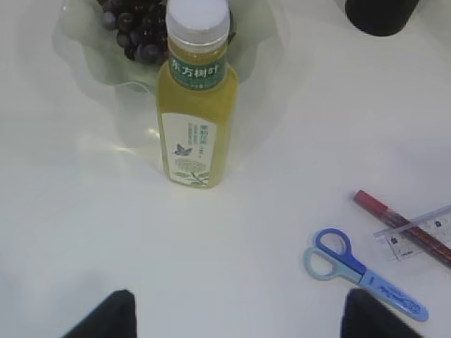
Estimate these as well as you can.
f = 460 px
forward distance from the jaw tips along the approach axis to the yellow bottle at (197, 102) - 23.8 centimetres
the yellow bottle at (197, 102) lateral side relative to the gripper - Left
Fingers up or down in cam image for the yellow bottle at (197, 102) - Up
